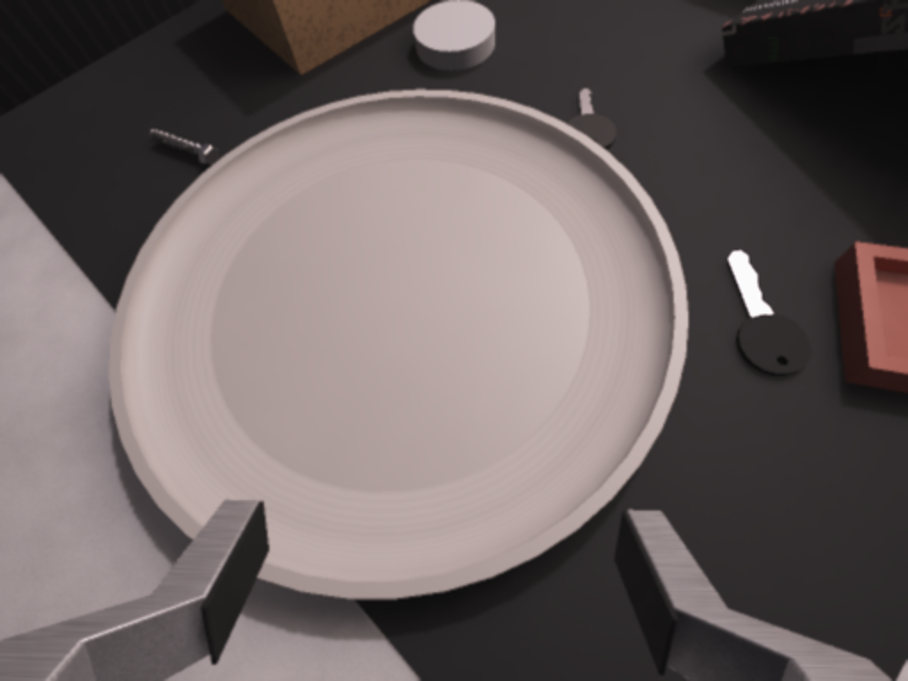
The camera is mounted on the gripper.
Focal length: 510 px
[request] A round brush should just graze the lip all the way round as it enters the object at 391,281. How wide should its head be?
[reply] About 21.8 centimeters
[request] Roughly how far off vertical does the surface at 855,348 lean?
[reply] About 0 degrees
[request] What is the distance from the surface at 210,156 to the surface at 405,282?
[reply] About 13.0 centimeters
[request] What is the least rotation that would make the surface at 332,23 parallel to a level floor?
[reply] About 90 degrees
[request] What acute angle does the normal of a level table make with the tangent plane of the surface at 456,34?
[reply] About 90 degrees
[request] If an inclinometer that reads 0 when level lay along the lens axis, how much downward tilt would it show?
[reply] About 63 degrees
